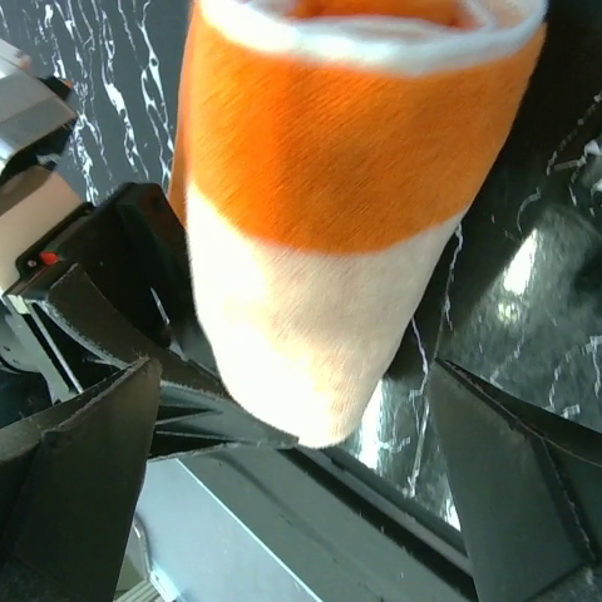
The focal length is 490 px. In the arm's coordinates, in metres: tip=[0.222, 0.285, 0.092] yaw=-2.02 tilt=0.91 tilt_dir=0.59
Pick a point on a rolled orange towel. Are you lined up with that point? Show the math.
Rolled orange towel: pixel (332, 238)
Going straight down, the gripper lands at: (359, 336)
Offset right in the picture ~ 0.005 m (as if seen from straight overhead; perspective puts the point's pixel left of the landing spot)
Offset up in the picture ~ 0.040 m
Picture right, in the arm's axes = (cos(yaw), sin(yaw)) = (cos(-2.02), sin(-2.02)) = (-0.434, -0.901)
Picture up, in the arm's axes = (-sin(yaw), cos(yaw)) = (0.901, -0.434)
Move = offset right * picture right + offset up * picture up = 0.005 * (-0.434, -0.901) + 0.040 * (0.901, -0.434) = (0.034, -0.022) m
Goal = tip + move = (0.222, 0.285) + (0.034, -0.022) = (0.256, 0.263) m
Length of the move = sqrt(0.034**2 + (-0.022)**2) = 0.040 m
Lined up (within 0.02 m)? 0.040 >= 0.02, so no
